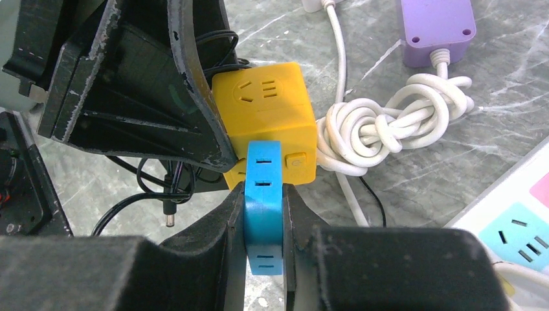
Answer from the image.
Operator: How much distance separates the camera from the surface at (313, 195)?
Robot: 24.3 cm.
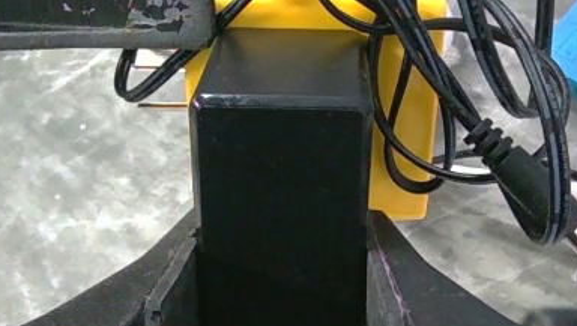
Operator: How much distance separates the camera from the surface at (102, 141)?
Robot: 38.1 cm.
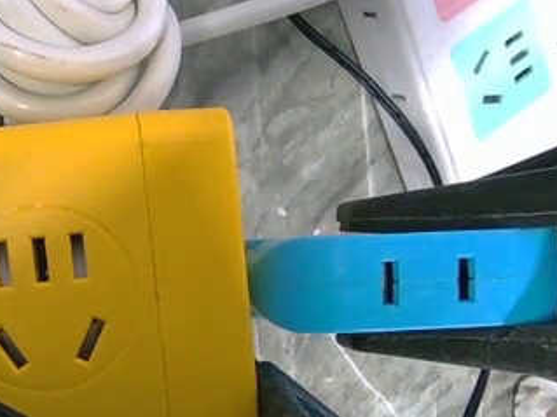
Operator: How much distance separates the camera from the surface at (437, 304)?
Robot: 13.1 cm.
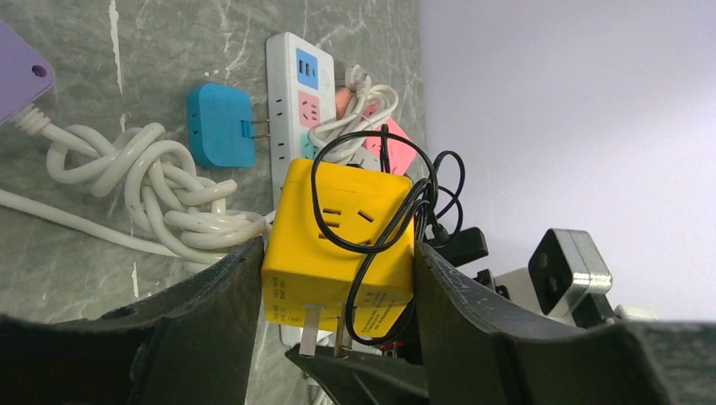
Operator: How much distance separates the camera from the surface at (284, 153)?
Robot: 34.4 cm.
